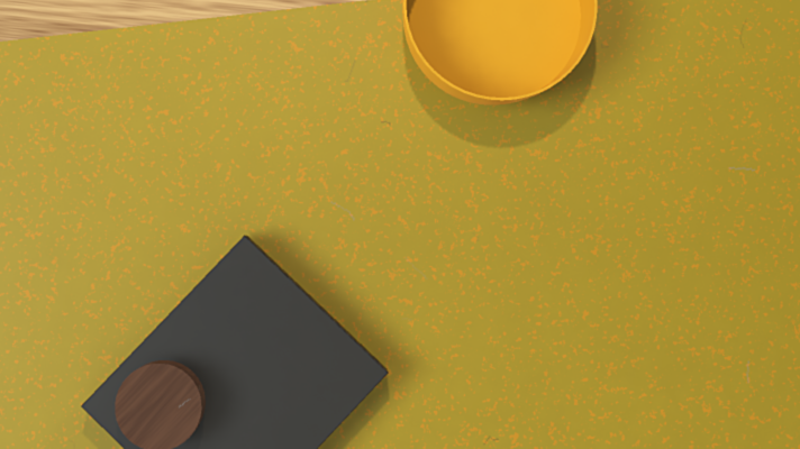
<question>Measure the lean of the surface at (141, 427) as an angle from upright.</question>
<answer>Approximately 90°.</answer>
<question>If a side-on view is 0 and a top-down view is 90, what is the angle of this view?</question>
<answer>Approximately 86°.</answer>
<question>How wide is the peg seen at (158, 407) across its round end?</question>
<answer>Approximately 0.03 meters.</answer>
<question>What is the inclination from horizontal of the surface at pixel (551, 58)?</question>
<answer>Approximately 0°.</answer>
